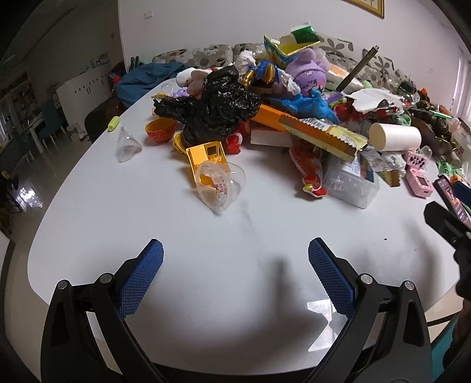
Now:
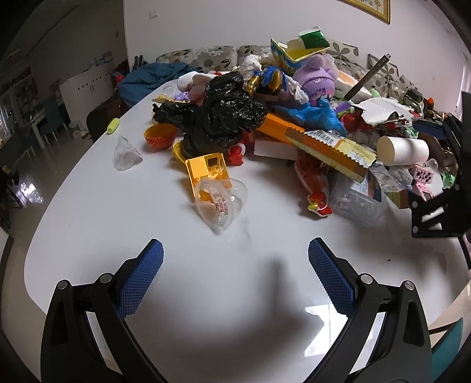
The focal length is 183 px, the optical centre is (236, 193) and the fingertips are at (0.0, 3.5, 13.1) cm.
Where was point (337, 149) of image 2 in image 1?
[327, 132]
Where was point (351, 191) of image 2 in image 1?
[344, 172]
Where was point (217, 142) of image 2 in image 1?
[216, 130]
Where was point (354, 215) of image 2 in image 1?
[347, 196]
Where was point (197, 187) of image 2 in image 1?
[198, 172]
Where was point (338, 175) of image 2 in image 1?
[331, 158]
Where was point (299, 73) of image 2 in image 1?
[291, 66]
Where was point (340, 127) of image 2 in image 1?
[332, 116]
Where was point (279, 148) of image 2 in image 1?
[274, 136]
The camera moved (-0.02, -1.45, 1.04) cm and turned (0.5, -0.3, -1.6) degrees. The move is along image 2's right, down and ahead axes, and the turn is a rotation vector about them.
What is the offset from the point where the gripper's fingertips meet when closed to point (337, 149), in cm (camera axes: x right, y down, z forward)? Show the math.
Match in image 1: (327, 132)
Lens distortion: too large to triangulate
Estimated depth: about 13.6 cm
Right of the camera: about 8.7 cm
Down from the camera: about -3.7 cm
Offset = (right, down, depth) - fingertips = (8.7, -3.7, 13.6) - (0.0, 3.5, 13.1) = (8.7, -7.2, 0.5) cm
Would the fingertips close on that exact spot? no
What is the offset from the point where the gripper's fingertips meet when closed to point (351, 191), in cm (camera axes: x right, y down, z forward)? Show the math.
Match in image 1: (344, 172)
Lens distortion: too large to triangulate
Estimated depth: about 15.1 cm
Right of the camera: about 11.2 cm
Down from the camera: about -0.2 cm
Offset = (right, down, depth) - fingertips = (11.2, -0.2, 15.1) - (0.0, 3.5, 13.1) = (11.2, -3.7, 2.0) cm
Would the fingertips close on that exact spot? no
